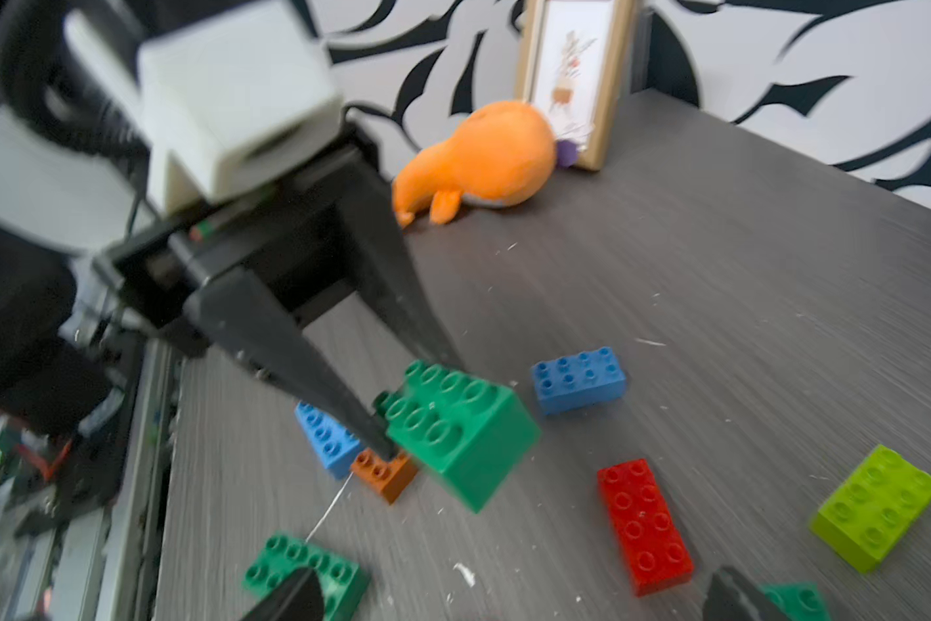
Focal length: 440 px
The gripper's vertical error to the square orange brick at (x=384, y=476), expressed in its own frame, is 11.7 cm down.
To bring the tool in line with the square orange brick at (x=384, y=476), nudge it left.
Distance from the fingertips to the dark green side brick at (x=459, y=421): 5.6 cm.
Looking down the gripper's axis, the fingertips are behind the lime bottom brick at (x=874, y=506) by 11.2 cm.
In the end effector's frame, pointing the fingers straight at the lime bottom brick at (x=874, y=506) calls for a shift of 18.8 cm to the right and 9.4 cm down.
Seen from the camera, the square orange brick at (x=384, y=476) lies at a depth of 28.8 cm.
